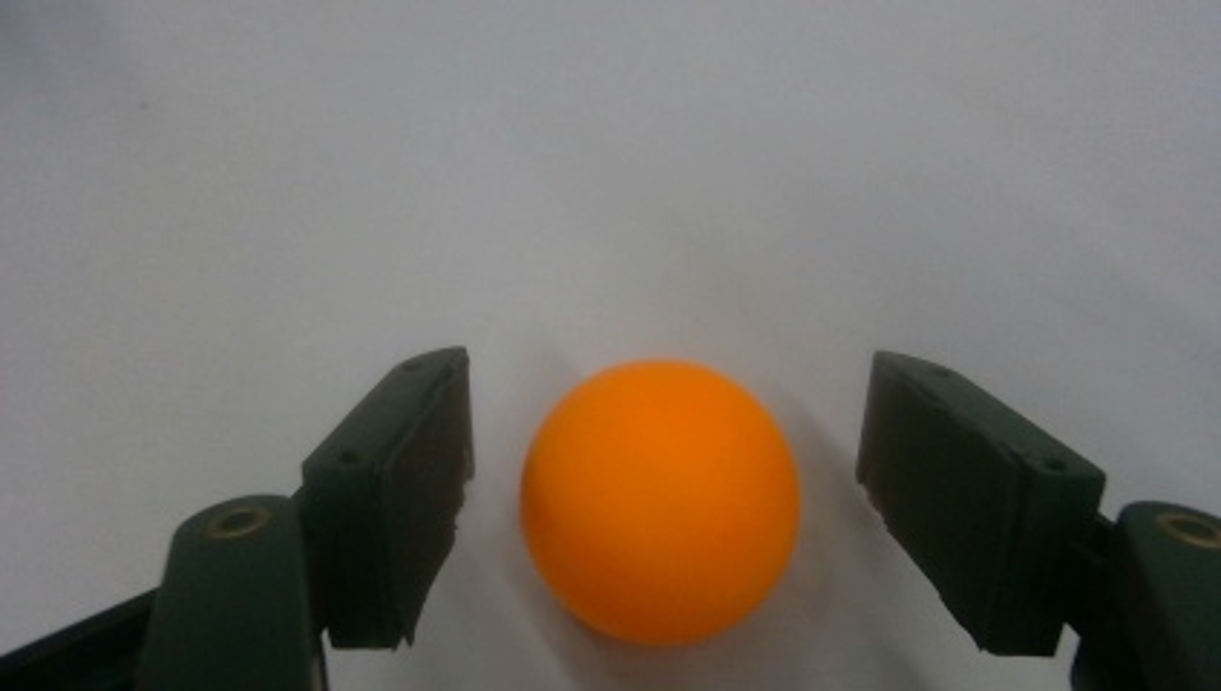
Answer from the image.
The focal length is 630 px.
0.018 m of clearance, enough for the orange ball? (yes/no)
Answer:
no
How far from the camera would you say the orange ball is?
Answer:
0.082 m
